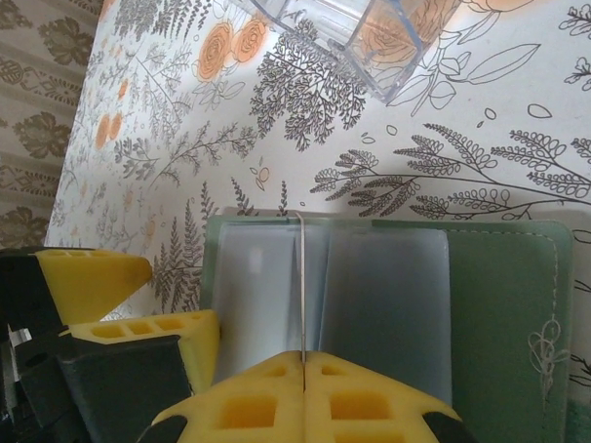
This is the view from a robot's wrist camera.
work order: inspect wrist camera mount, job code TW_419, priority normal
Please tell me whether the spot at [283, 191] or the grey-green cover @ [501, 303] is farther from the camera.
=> The spot at [283, 191]
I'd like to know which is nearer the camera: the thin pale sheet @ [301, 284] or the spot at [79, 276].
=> The thin pale sheet @ [301, 284]
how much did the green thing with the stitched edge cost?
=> can't tell what it cost from a photo.
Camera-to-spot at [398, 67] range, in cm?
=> 14.2 cm
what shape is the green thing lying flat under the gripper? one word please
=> rectangular
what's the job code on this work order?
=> it's TW_419
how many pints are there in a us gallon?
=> there are 8 us pints in a us gallon.
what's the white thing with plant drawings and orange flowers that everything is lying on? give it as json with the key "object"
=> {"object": "tablecloth"}
